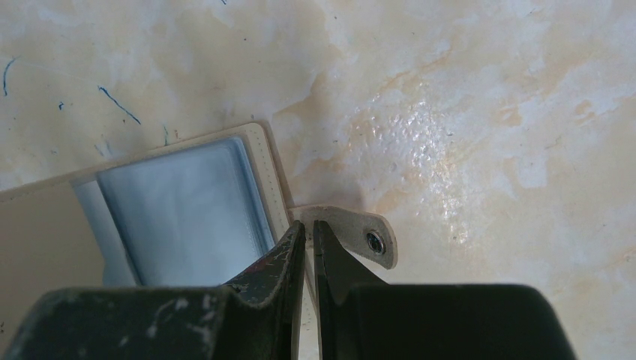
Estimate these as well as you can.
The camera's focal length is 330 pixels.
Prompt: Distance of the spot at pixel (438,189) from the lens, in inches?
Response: The distance from the camera to the spot at pixel (438,189) is 5.6 inches.

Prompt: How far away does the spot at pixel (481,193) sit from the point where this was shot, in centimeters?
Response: Seen from the camera, the spot at pixel (481,193) lies at a depth of 14.2 centimeters.

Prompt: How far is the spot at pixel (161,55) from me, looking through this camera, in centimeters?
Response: Measured from the camera, the spot at pixel (161,55) is 14.1 centimeters away.

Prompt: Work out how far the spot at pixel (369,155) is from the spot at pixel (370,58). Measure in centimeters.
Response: Measured point to point, the spot at pixel (369,155) and the spot at pixel (370,58) are 4.1 centimeters apart.

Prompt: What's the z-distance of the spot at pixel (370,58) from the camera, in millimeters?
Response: From the viewpoint of this photo, the spot at pixel (370,58) is 133 millimeters away.

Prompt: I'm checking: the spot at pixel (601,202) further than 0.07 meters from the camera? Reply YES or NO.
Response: YES.

